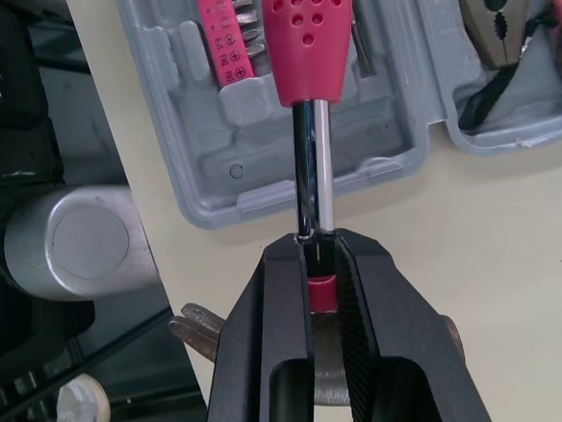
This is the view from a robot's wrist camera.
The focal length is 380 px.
Q1. In this photo, does the hammer @ [306, 36] lie less than 4.3 cm from the point the shot was taken from?
A1. No

Q2. In this photo, does the spot at pixel [492, 98] lie less than 26 cm from the point the shot was taken from?
A2. Yes

Q3. In this photo, does the spot at pixel [209, 65] lie less than 40 cm from the point the shot was taken from?
A3. Yes

Q4. In this photo, does the spot at pixel [135, 127] lie less than 29 cm from the point the shot was taken from?
A4. Yes

Q5. In this photo, does the spot at pixel [250, 56] lie less than 10 cm from the point the shot was taken from?
A5. No

Q6. In this photo, does the spot at pixel [320, 284] lie less than 5.2 cm from the point the shot was taken from?
A6. No

